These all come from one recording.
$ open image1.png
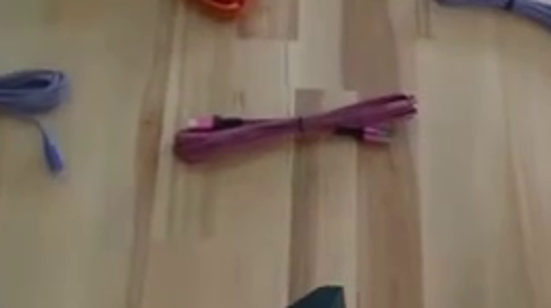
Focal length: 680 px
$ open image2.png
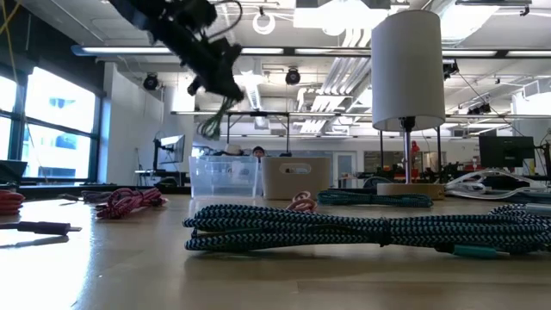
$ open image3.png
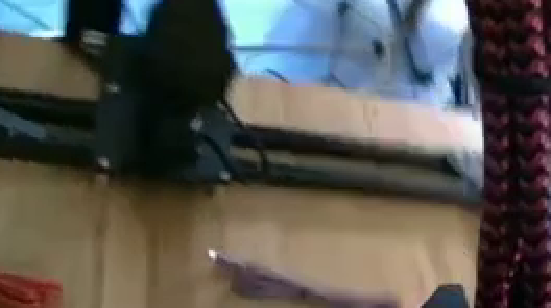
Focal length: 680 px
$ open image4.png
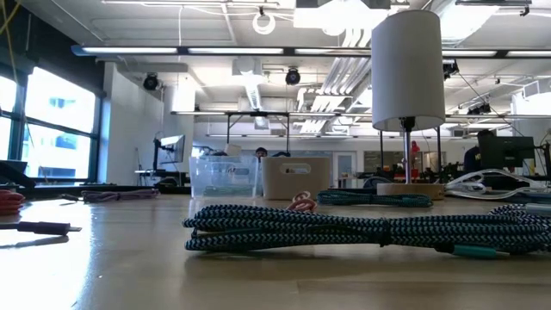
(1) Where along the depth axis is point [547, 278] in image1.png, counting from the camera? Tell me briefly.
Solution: Around 435 mm.
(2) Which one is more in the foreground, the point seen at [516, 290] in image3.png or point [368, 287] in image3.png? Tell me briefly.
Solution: The point seen at [516, 290] in image3.png, by the look of it.
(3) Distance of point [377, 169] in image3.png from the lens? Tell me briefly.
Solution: Point [377, 169] in image3.png sits about 774 mm away.
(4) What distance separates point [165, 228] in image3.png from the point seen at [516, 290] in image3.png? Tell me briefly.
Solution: Around 591 mm.
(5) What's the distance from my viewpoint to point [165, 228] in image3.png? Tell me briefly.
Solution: Maybe 654 mm.
